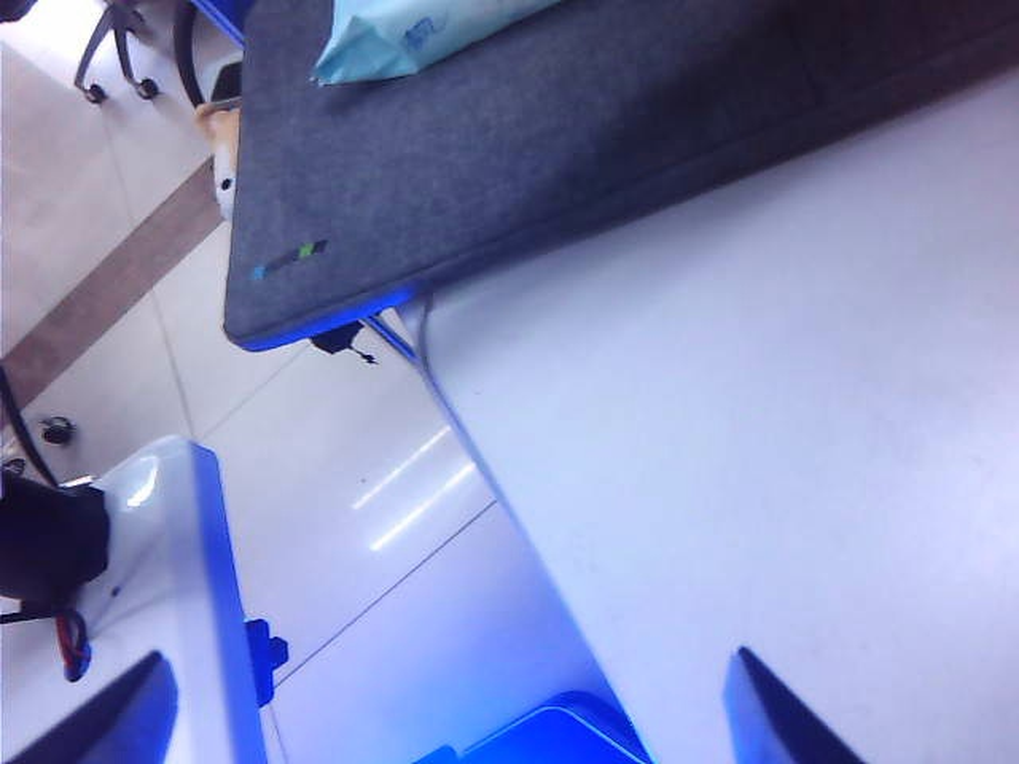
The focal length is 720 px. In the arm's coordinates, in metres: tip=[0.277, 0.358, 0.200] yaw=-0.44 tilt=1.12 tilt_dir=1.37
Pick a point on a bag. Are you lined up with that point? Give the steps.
Bag: at (384, 38)
Where the gripper would land if lowered vertically: (732, 745)
Gap right in the image ≈ -0.125 m
Gap up in the image ≈ 0.327 m
Image right, in the arm's axes = (cos(yaw), sin(yaw)) = (cos(-0.44), sin(-0.44)) = (0.905, -0.426)
Image up, in the arm's axes = (-sin(yaw), cos(yaw)) = (0.426, 0.905)
Move = gap right × image right + gap up × image up = -0.125 × (0.905, -0.426) + 0.327 × (0.426, 0.905) = (0.026, 0.349) m
New position = tip + move = (0.277, 0.358) + (0.026, 0.349) = (0.303, 0.707) m
Length of the move = √(0.026² + 0.349²) = 0.350 m
Lined up (within 0.02 m)? 0.350 ≥ 0.02, so no
